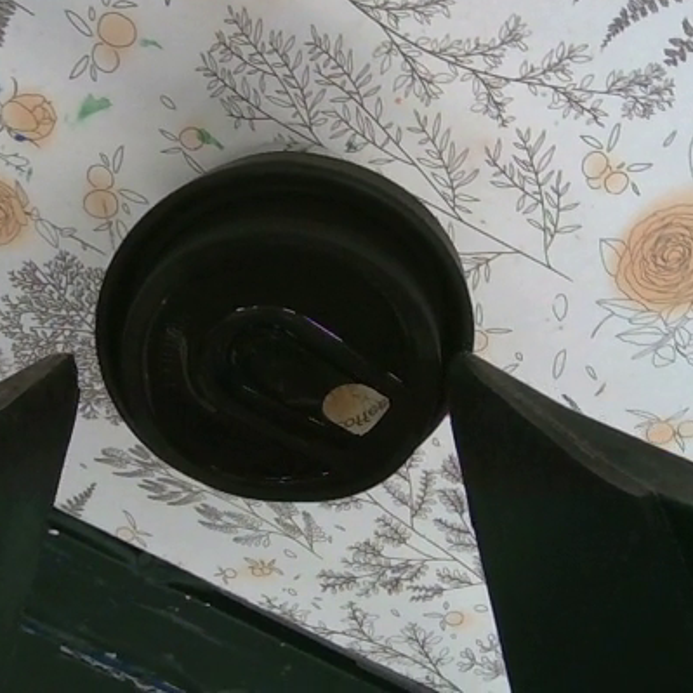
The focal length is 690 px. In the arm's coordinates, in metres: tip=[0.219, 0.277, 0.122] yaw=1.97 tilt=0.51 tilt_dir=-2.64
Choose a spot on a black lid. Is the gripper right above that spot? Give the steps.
Black lid: pixel (283, 315)
Going straight down, the gripper lands at: (261, 363)
Offset right in the image ≈ 0.005 m
Offset up in the image ≈ 0.013 m
Image right, in the arm's axes = (cos(yaw), sin(yaw)) = (cos(1.97), sin(1.97)) = (-0.389, 0.921)
Image up, in the arm's axes = (-sin(yaw), cos(yaw)) = (-0.921, -0.389)
Move = offset right × image right + offset up × image up = 0.005 × (-0.389, 0.921) + 0.013 × (-0.921, -0.389) = (-0.014, 0.000) m
Target = tip + move = (0.219, 0.277) + (-0.014, 0.000) = (0.205, 0.277) m
Distance to move = √((-0.014)² + 0.000²) = 0.014 m
Lined up (within 0.02 m)? 0.014 < 0.02, so yes
